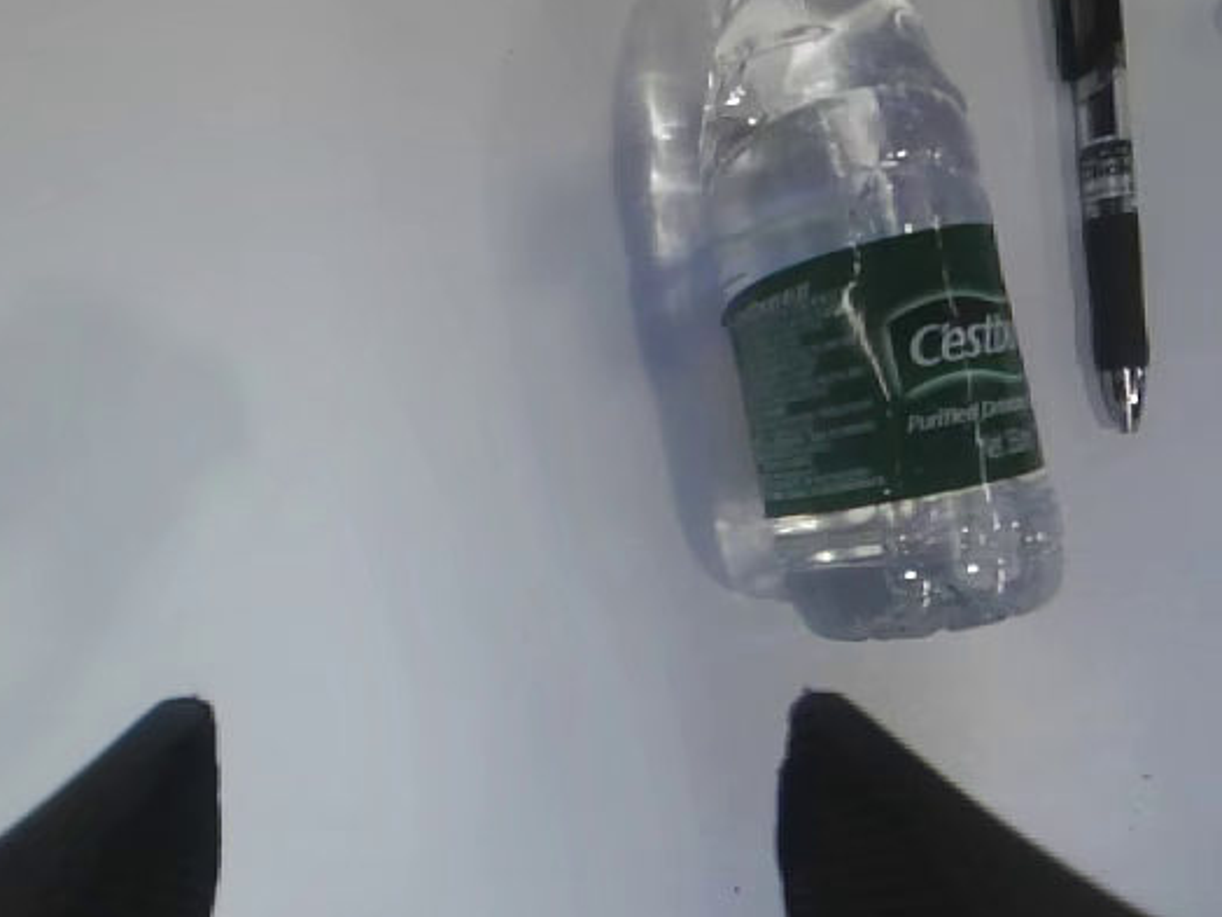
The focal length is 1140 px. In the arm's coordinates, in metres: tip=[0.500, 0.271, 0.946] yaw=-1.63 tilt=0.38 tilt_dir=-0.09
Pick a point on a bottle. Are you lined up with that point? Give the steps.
Bottle: at (913, 514)
Spot straight below the gripper: (480, 606)
Error right in the picture ≈ 0.088 m
Error up in the picture ≈ 0.025 m
Picture right, in the arm's axes = (cos(yaw), sin(yaw)) = (cos(-1.63), sin(-1.63)) = (-0.059, -0.998)
Picture up, in the arm's axes = (-sin(yaw), cos(yaw)) = (0.998, -0.059)
Move = error right × picture right + error up × picture up = 0.088 × (-0.059, -0.998) + 0.025 × (0.998, -0.059) = (0.020, -0.089) m
New position = tip + move = (0.500, 0.271) + (0.020, -0.089) = (0.520, 0.182) m
Distance to move = √(0.020² + (-0.089)²) = 0.091 m
Lined up (within 0.02 m)? 0.091 ≥ 0.02, so no
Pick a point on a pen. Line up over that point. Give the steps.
Pen: at (1111, 208)
Spot straight below the gripper: (480, 606)
Error right in the picture ≈ 0.155 m
Error up in the picture ≈ 0.100 m
Picture right, in the arm's axes = (cos(yaw), sin(yaw)) = (cos(-1.63), sin(-1.63)) = (-0.059, -0.998)
Picture up, in the arm's axes = (-sin(yaw), cos(yaw)) = (0.998, -0.059)
Move = error right × picture right + error up × picture up = 0.155 × (-0.059, -0.998) + 0.100 × (0.998, -0.059) = (0.091, -0.161) m
New position = tip + move = (0.500, 0.271) + (0.091, -0.161) = (0.591, 0.110) m
Distance to move = √(0.091² + (-0.161)²) = 0.185 m
Lined up to begin with (within 0.02 m)? 0.185 ≥ 0.02, so no
